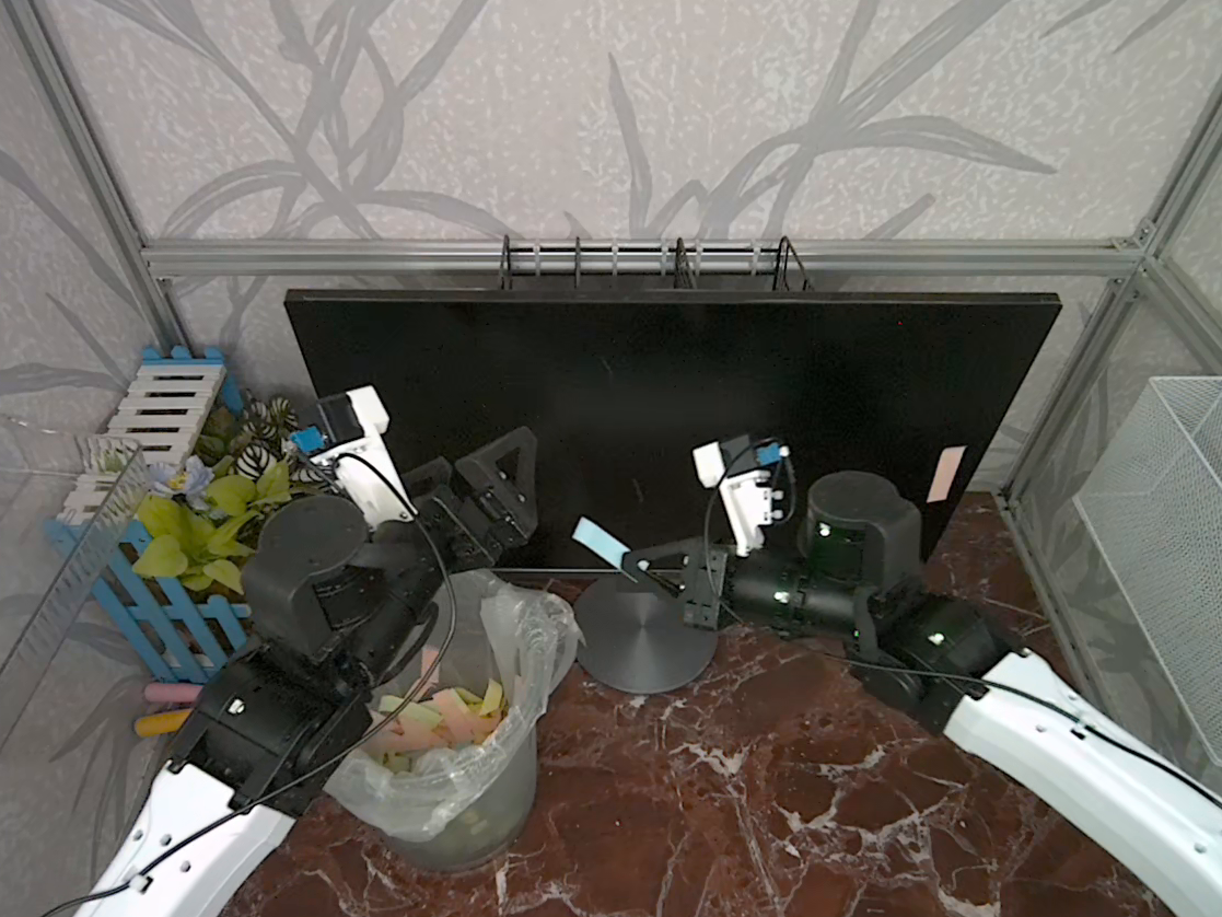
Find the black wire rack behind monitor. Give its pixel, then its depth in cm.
(518, 259), 95.8 cm
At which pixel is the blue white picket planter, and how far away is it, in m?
(163, 413), 0.957 m
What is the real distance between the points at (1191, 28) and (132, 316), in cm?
119.3
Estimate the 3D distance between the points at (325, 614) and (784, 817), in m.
0.65
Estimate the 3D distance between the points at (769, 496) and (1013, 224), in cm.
61.0
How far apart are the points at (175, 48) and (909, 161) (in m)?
0.79
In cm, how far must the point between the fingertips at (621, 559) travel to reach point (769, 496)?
13.0
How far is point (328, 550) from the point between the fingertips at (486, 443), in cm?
20.7
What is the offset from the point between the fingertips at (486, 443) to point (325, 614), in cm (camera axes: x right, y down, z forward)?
-6.4, 11.7, -16.8
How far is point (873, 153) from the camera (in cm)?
89.9
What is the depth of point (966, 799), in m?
0.93
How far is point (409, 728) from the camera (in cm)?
90.0
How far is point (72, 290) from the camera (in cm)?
87.2
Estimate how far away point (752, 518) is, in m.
0.62
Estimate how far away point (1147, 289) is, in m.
0.96
